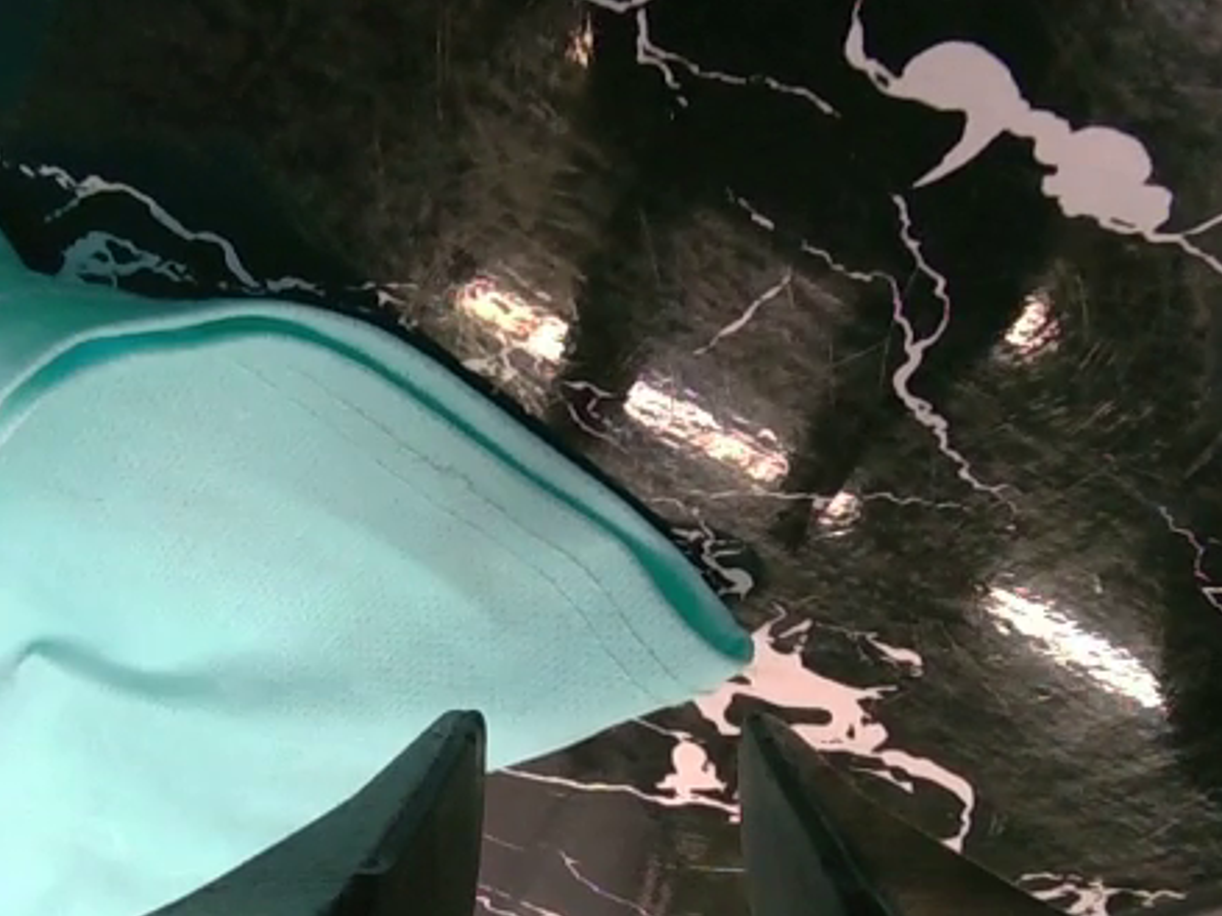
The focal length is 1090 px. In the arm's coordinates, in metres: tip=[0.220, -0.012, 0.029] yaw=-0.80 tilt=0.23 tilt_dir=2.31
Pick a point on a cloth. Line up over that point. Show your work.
Cloth: pixel (104, 574)
Going straight down, the gripper lands at: (640, 628)
Error right in the image ≈ -0.090 m
Error up in the image ≈ -0.006 m (measured parallel to the ground, though from here the point appears above the landing spot)
Image right, in the arm's axes = (cos(yaw), sin(yaw)) = (cos(-0.80), sin(-0.80)) = (0.697, -0.717)
Image up, in the arm's axes = (-sin(yaw), cos(yaw)) = (0.717, 0.697)
Move = error right × image right + error up × image up = -0.090 × (0.697, -0.717) + (-0.006) × (0.717, 0.697) = (-0.067, 0.060) m
Goal = tip + move = (0.220, -0.012) + (-0.067, 0.060) = (0.153, 0.048) m
Length of the move = √((-0.067)² + 0.060²) = 0.090 m
Lined up already (within 0.02 m)? 0.090 ≥ 0.02, so no
